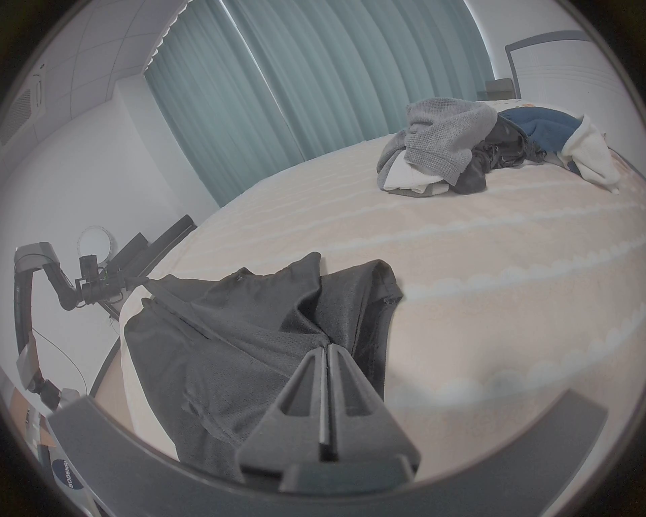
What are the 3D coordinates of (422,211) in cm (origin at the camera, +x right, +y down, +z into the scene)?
(12.7, -6.0, 20.1)

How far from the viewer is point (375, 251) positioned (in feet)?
0.595

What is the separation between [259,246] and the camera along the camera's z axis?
31.6 cm

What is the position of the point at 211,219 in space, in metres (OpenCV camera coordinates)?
(-0.680, -0.241, 0.941)

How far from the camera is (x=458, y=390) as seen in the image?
0.222 ft

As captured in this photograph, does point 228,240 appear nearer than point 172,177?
Yes

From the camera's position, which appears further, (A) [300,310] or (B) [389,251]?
(B) [389,251]

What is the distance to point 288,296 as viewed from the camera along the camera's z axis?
0.512ft

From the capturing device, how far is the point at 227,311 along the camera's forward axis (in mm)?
172

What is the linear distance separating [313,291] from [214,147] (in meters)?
2.322

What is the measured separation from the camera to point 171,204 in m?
1.755

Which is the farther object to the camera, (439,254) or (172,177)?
(172,177)

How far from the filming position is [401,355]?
0.099 m

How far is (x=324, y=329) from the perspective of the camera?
0.382 ft

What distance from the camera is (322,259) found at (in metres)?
0.208

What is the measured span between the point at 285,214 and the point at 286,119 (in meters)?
1.424

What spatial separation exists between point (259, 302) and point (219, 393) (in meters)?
0.092

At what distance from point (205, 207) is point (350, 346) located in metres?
2.753

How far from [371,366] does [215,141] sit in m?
2.366

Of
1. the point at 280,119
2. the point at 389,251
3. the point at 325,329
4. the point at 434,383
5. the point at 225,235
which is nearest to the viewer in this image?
the point at 434,383

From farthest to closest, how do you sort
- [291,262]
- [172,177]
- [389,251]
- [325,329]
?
[172,177]
[291,262]
[389,251]
[325,329]

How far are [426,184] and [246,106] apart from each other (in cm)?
185.4

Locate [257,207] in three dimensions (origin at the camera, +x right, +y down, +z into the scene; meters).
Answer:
(-0.228, -0.178, 0.575)
